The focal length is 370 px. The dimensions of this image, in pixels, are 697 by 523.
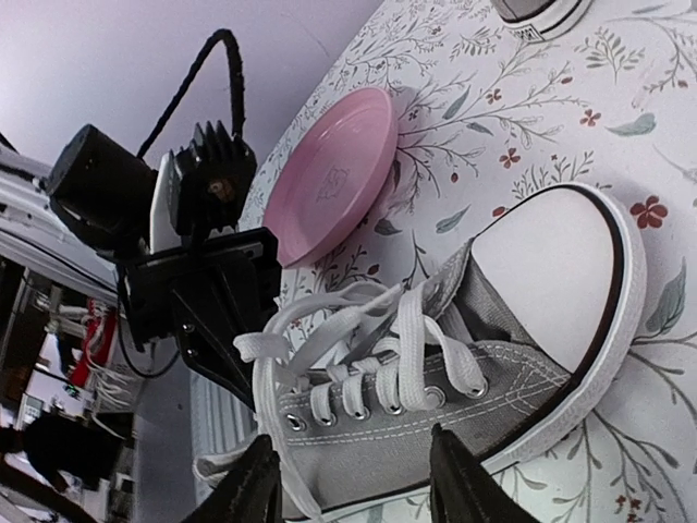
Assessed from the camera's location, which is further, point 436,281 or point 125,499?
point 125,499

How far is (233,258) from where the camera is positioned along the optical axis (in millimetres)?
202

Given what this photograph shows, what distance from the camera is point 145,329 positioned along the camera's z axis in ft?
0.657

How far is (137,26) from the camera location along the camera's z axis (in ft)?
1.603

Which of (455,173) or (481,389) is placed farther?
(455,173)

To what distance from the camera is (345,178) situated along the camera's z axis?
34.0 cm

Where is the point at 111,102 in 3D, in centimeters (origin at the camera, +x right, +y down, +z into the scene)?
(-44.2, -29.0, 54.9)

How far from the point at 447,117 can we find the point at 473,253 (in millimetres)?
164

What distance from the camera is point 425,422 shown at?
0.416 ft

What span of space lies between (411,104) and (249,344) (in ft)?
0.864

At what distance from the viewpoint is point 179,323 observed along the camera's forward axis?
0.179m

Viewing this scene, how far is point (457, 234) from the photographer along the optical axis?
0.690ft

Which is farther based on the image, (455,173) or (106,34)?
(106,34)

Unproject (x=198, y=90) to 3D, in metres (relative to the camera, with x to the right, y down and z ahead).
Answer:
(-0.277, -0.308, 0.593)

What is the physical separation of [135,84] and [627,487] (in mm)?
781

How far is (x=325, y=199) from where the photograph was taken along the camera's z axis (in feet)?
1.171

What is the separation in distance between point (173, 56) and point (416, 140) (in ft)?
1.712

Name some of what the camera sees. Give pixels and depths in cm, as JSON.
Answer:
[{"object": "plate", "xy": [332, 175], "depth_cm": 36.4}]
